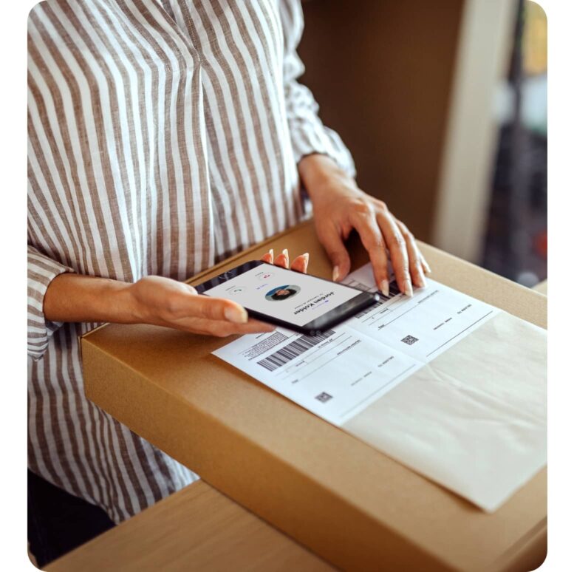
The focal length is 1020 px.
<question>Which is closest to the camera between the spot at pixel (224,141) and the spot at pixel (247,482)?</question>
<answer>The spot at pixel (247,482)</answer>
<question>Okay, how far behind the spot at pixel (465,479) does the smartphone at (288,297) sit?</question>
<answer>10.5cm</answer>
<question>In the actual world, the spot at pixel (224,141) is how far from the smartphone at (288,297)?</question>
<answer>20.1cm</answer>
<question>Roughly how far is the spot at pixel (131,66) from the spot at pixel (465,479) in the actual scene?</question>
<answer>39.0cm</answer>
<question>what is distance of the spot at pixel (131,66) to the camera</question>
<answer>77.5cm</answer>
